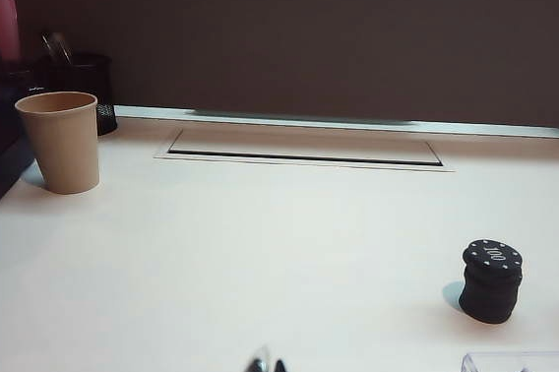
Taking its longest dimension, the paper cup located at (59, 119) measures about 4 inches.
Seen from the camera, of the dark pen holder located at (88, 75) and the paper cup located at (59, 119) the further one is the dark pen holder.
